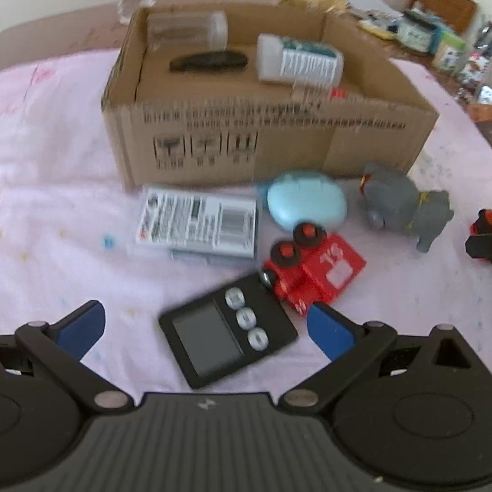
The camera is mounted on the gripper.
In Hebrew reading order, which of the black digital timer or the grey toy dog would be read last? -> the black digital timer
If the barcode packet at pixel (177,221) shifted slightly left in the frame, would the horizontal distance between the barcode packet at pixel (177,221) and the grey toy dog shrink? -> no
